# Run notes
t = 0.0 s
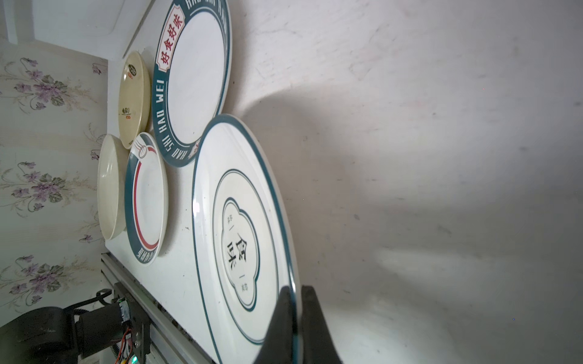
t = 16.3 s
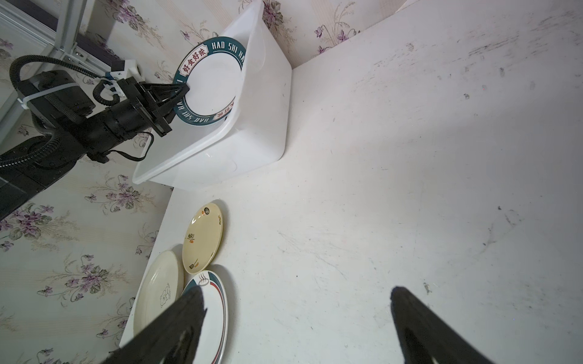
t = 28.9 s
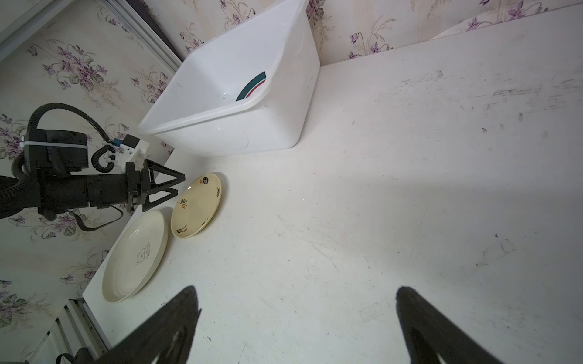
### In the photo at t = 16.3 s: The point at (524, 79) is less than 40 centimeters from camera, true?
Yes.

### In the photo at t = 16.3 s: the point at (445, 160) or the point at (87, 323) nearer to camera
point at (445, 160)

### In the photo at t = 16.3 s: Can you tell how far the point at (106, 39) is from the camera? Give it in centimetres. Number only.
62.6

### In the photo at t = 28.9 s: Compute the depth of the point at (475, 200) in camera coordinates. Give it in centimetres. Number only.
24.2

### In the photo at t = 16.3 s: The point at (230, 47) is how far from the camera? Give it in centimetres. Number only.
42.6

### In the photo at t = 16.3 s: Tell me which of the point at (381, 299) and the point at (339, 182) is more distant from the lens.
point at (339, 182)

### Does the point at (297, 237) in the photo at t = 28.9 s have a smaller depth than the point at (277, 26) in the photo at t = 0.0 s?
No.

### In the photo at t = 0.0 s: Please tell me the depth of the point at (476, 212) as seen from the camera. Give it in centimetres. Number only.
8.1

